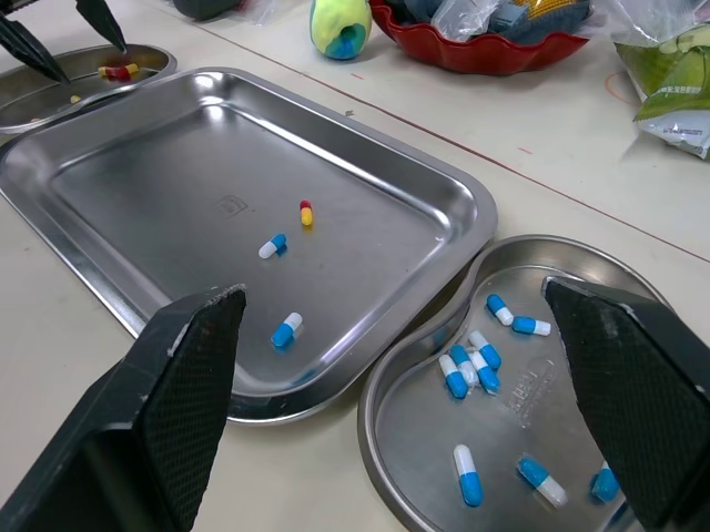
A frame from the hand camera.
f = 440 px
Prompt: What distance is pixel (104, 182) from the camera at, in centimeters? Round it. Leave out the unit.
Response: 31

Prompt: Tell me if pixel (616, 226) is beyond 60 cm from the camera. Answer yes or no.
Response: no

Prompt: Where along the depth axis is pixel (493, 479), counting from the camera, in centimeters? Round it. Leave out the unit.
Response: 18

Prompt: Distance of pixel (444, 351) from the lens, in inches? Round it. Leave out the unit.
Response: 8

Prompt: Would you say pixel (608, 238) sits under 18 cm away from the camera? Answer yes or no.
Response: no

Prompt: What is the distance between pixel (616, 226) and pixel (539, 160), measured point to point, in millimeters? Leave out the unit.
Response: 82

